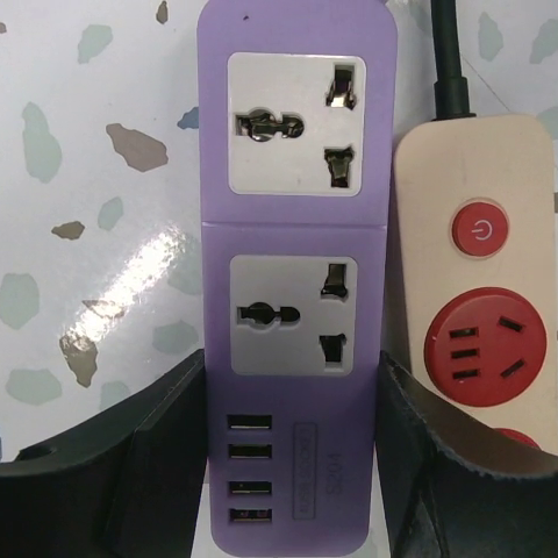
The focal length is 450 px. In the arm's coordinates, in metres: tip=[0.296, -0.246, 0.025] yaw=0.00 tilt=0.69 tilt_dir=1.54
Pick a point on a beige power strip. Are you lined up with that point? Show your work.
Beige power strip: pixel (471, 252)
Spot straight below the gripper: (292, 357)
Offset right in the image ≈ 0.051 m
Offset up in the image ≈ 0.036 m
Image right, in the arm's axes = (cos(yaw), sin(yaw)) = (cos(0.00), sin(0.00)) = (1.000, 0.000)
Image up, in the arm's axes = (-sin(yaw), cos(yaw)) = (0.000, 1.000)
Move = offset right × image right + offset up × image up = 0.051 × (1.000, 0.000) + 0.036 × (0.000, 1.000) = (0.051, 0.036) m
Target = tip + move = (0.296, -0.246) + (0.051, 0.036) = (0.347, -0.210) m
Distance to move = √(0.051² + 0.036²) = 0.062 m
Lined up (within 0.02 m)? 0.062 ≥ 0.02, so no
